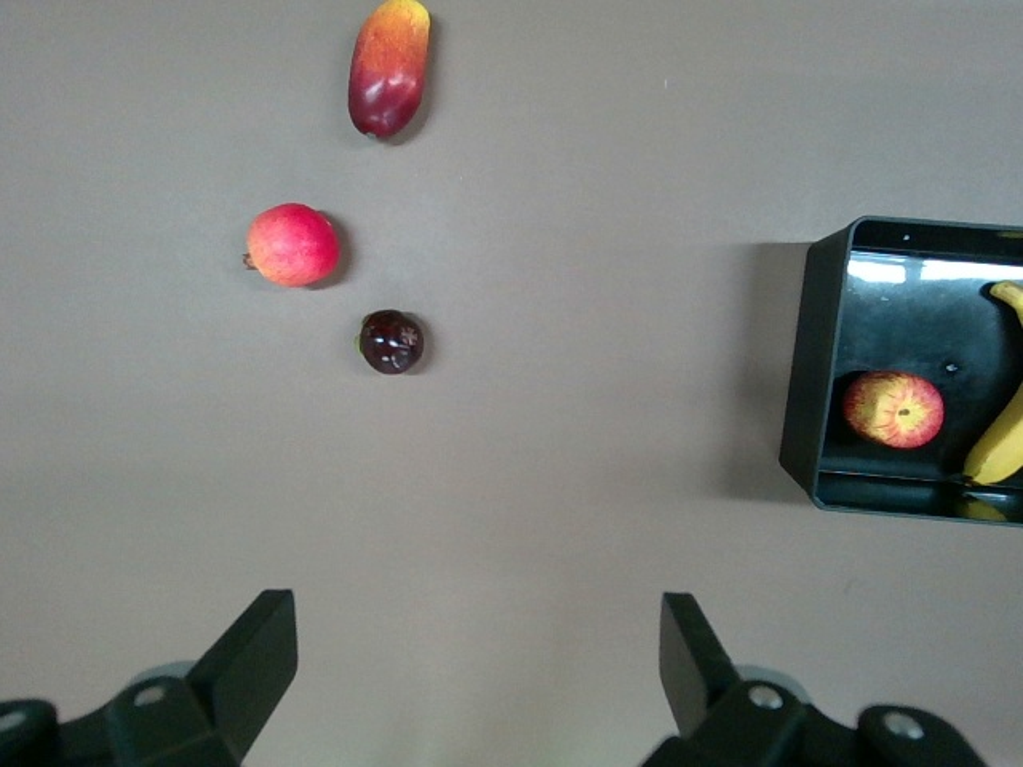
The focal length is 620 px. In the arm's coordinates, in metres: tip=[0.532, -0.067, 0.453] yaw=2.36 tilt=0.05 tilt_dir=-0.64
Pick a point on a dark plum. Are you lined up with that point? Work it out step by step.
Dark plum: at (392, 336)
Going straight down, the gripper lands at: (531, 408)
Offset right in the image ≈ -0.123 m
Offset up in the image ≈ 0.075 m
Image right, in the arm's axes = (cos(yaw), sin(yaw)) = (cos(2.36), sin(2.36)) = (-0.710, 0.704)
Image up, in the arm's axes = (-sin(yaw), cos(yaw)) = (-0.704, -0.710)
Move = offset right × image right + offset up × image up = -0.123 × (-0.710, 0.704) + 0.075 × (-0.704, -0.710) = (0.035, -0.140) m
New position = tip + move = (0.532, -0.067) + (0.035, -0.140) = (0.567, -0.207) m
Length of the move = √(0.035² + (-0.140)²) = 0.144 m
Lined up (within 0.02 m)? 0.144 ≥ 0.02, so no
